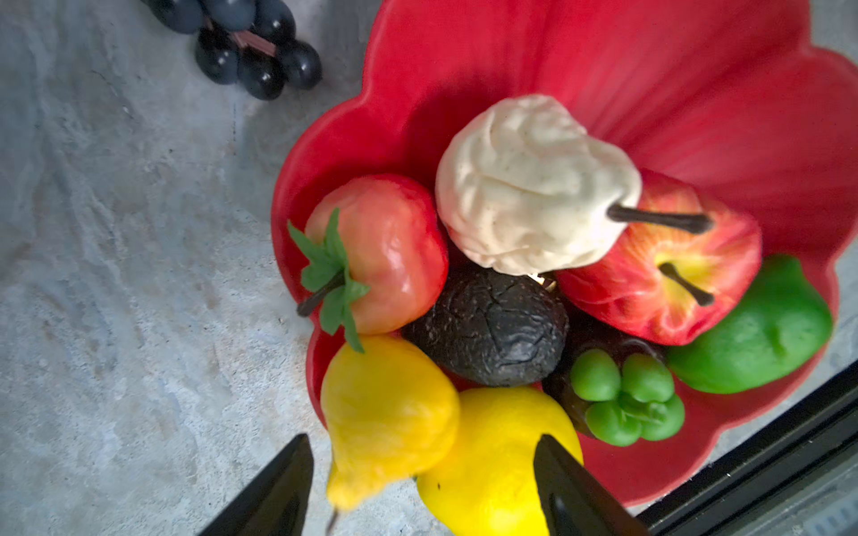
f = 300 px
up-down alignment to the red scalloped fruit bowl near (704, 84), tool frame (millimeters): 98 up
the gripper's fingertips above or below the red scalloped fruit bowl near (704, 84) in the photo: below
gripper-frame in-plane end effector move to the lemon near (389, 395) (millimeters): 12 left; 3 up
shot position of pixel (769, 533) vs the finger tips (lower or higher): lower
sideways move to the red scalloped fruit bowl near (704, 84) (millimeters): 121 right
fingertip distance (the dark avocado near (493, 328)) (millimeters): 54
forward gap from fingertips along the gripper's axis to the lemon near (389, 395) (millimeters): 15
